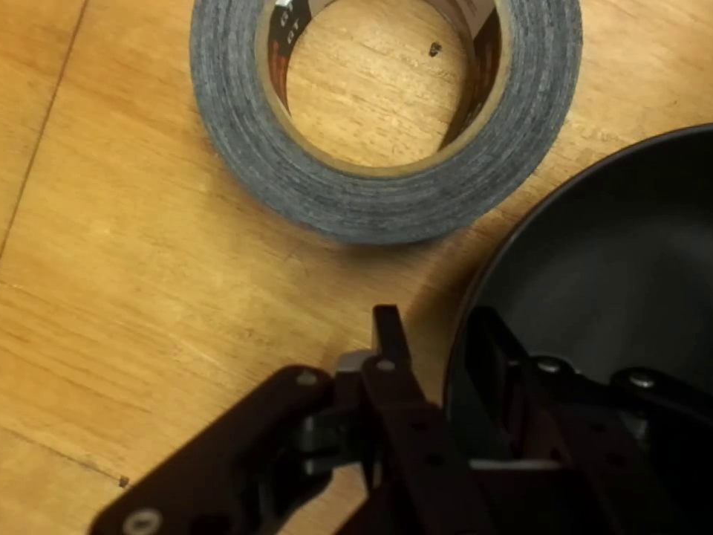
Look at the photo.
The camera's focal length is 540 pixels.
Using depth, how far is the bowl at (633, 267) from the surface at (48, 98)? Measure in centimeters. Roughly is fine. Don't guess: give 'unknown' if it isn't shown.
Approx. 25 cm.
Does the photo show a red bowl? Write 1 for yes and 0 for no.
0
